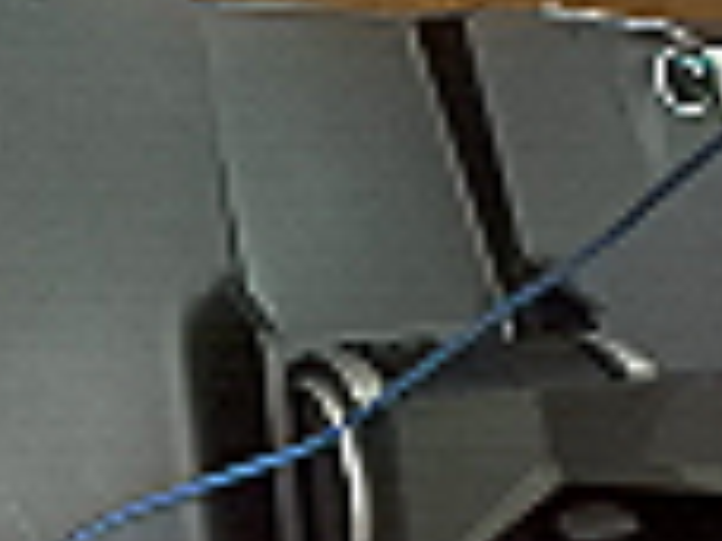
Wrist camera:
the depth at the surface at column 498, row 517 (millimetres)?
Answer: about 319 millimetres
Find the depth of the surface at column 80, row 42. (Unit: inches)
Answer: about 17.9 inches
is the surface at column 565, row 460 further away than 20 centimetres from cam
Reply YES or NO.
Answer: YES
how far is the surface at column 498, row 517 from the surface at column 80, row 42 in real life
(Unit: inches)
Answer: about 12.8 inches
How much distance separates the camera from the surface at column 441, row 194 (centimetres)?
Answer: about 57.1 centimetres
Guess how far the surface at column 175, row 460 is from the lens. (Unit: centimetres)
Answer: about 40.6 centimetres
